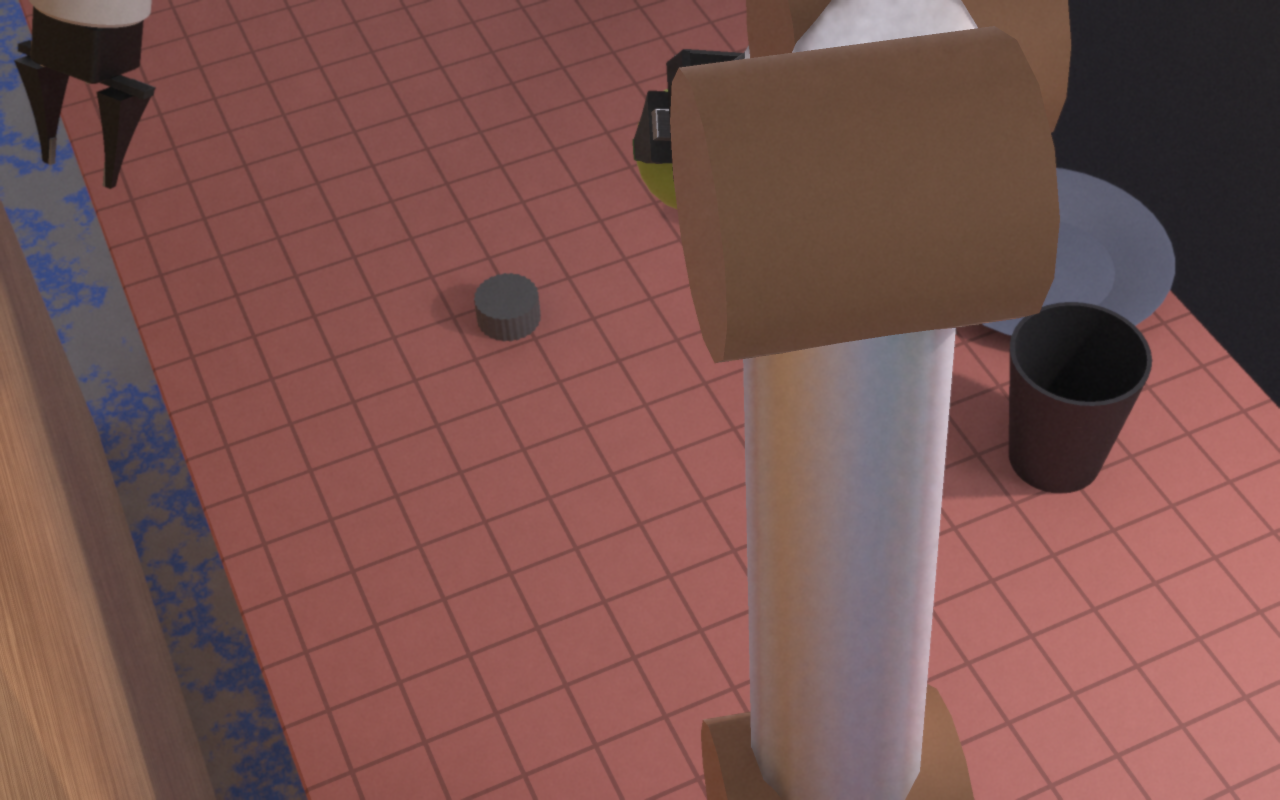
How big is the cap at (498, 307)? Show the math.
Actual span: about 4.4 cm
Opposite edges: (476, 310), (539, 303)
Apparent span = sqrt((539 - 476)^2 + (310 - 303)^2) = 63 px
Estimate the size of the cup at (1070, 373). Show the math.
Actual span: about 12.1 cm
Opposite edges: (1019, 476), (1103, 308)
Apparent span = sqrt((1103 - 1019)^2 + (476 - 308)^2) = 188 px
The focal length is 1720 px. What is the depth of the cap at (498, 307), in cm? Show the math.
Distance from the camera = focal length * actual span / apparent span = 1720 * 4.4 / 63 = 120.1 cm
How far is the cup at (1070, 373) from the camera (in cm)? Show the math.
Distance from the camera = focal length * actual span / apparent span = 1720 * 12.1 / 188 = 110.7 cm
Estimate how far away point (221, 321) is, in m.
1.237
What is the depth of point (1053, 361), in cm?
111.4
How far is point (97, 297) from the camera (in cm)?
218.3
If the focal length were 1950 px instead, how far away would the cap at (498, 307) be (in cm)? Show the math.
Distance from the camera = focal length * actual span / apparent span = 1950 * 4.4 / 63 = 136.2 cm
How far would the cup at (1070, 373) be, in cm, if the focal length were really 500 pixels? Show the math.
Distance from the camera = focal length * actual span / apparent span = 500 * 12.1 / 188 = 32.2 cm
